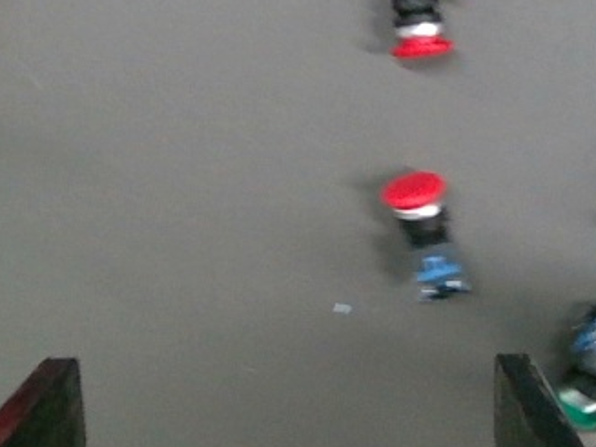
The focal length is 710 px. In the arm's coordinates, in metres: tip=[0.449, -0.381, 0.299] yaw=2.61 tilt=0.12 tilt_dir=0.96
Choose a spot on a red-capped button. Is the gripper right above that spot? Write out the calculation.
Red-capped button: pixel (416, 190)
Where the gripper would land: (323, 135)
Offset right in the image ≈ 0.059 m
Offset up in the image ≈ -0.031 m
Image right, in the arm's axes = (cos(yaw), sin(yaw)) = (cos(2.61), sin(2.61)) = (-0.862, 0.507)
Image up, in the arm's axes = (-sin(yaw), cos(yaw)) = (-0.507, -0.862)
Move = offset right × image right + offset up × image up = 0.059 × (-0.862, 0.507) + (-0.031) × (-0.507, -0.862) = (-0.035, 0.057) m
Goal = tip + move = (0.449, -0.381) + (-0.035, 0.057) = (0.414, -0.324) m
Length of the move = √((-0.035)² + 0.057²) = 0.067 m
Lined up (within 0.02 m)? 0.067 ≥ 0.02, so no
